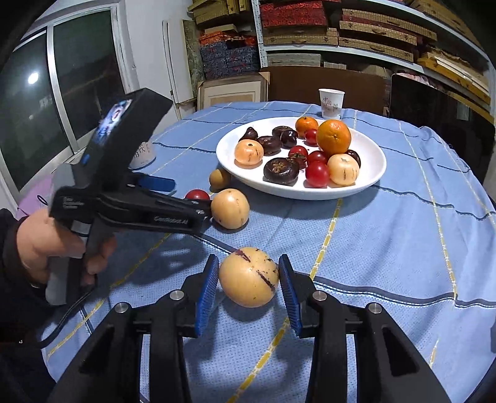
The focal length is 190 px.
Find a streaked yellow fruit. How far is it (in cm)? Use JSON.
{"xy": [248, 281], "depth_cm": 10.8}
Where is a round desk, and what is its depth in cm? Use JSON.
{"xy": [403, 217], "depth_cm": 17.6}
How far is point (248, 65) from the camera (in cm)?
120.1
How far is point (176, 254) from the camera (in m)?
0.183
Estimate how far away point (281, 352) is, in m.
0.106
